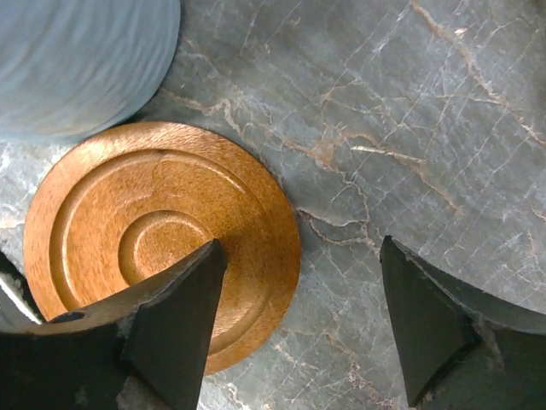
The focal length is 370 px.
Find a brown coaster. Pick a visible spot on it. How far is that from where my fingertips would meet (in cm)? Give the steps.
Where the fingertips would meet: at (302, 248), depth ≈ 15.0 cm
Brown coaster: at (155, 188), depth ≈ 14.8 cm
Ahead = object depth - fingertip depth = 14.8 - 15.0 = -0.2 cm
Right of the fingertips ≈ -5.9 cm
Down from the fingertips ≈ -2.4 cm
Straight-line distance = √(ahead² + right² + down²) = √((-0.2)² + (-5.9)² + (-2.4)²) = 6.4 cm
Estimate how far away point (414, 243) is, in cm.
17.0
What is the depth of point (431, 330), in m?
0.09
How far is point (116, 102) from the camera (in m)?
0.12
